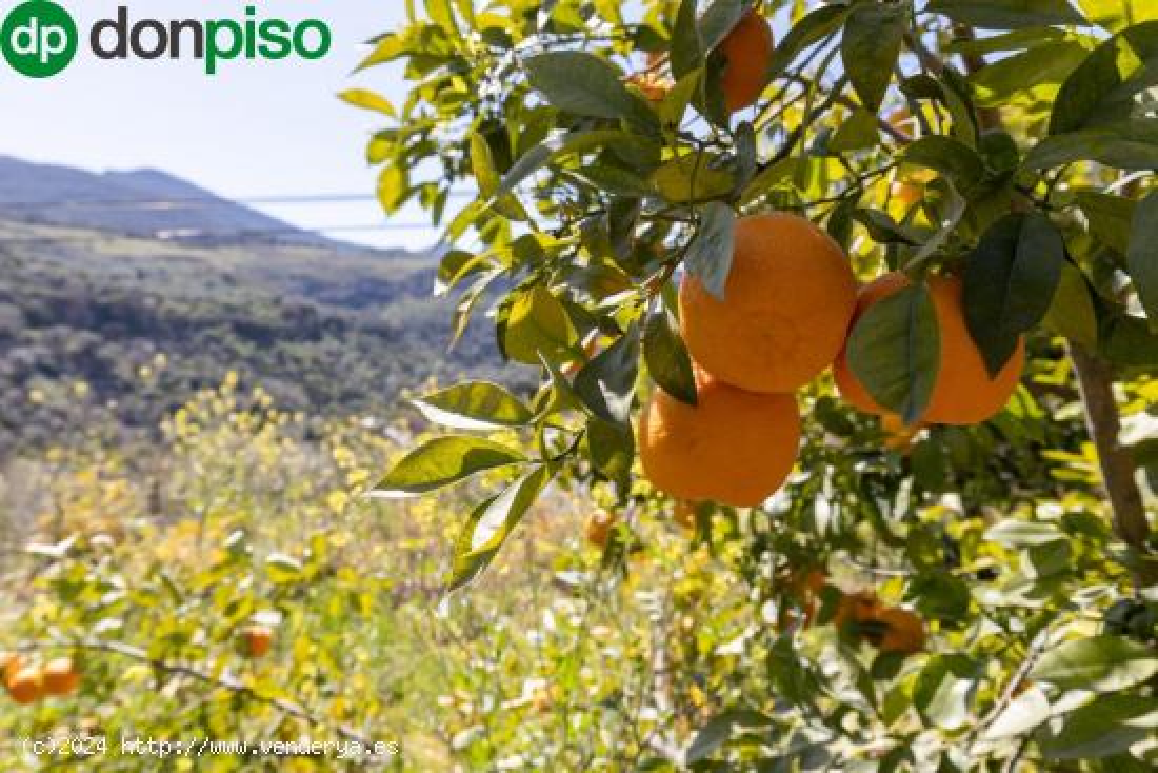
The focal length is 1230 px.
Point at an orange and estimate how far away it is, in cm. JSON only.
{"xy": [954, 367], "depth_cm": 53.2}
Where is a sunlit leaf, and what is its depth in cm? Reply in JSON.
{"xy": [445, 464], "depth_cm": 57.9}
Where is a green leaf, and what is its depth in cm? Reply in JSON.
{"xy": [1011, 283], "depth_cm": 49.2}
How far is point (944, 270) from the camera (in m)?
0.545
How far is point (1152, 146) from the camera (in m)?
0.461
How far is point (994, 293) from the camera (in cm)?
49.4
